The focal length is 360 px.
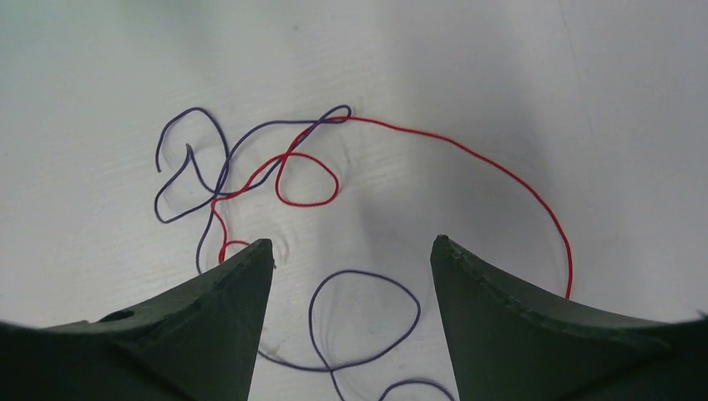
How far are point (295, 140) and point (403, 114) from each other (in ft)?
0.210

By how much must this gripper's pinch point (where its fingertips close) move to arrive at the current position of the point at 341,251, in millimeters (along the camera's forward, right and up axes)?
(69, -6, -11)

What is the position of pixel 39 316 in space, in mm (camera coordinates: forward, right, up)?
(259, -228, -81)

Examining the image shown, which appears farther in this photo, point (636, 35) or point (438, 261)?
point (636, 35)

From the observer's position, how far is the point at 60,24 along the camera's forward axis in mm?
237

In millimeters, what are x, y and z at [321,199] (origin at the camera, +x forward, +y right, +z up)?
(218, -20, 3)

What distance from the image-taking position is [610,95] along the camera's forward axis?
0.188m

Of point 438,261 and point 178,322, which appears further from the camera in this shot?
point 438,261

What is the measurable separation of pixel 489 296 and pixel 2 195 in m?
0.332

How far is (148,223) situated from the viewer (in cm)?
23.8

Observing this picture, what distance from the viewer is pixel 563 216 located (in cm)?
19.6

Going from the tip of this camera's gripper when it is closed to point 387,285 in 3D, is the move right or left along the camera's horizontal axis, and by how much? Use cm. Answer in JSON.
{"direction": "right", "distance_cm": 2.1}

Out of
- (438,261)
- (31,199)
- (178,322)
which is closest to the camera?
(178,322)

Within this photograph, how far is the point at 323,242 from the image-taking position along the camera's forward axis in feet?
0.721

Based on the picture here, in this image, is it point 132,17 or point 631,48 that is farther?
point 132,17

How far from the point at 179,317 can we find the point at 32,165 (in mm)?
263

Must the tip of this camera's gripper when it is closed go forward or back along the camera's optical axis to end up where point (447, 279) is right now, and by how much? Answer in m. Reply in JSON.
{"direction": "back", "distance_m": 0.024}

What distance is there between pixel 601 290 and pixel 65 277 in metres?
0.345

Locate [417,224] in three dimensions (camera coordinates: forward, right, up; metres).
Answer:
(0.210, 0.036, -0.012)

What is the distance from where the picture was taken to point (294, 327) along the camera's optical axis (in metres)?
0.227

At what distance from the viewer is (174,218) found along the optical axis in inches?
9.23

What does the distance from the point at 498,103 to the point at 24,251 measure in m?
0.333

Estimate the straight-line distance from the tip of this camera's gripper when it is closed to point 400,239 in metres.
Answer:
0.069

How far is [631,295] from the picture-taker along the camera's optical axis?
19.4cm

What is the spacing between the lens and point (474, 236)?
0.205 metres

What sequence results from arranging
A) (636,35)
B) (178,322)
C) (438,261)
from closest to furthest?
1. (178,322)
2. (438,261)
3. (636,35)

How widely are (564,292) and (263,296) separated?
0.165 metres
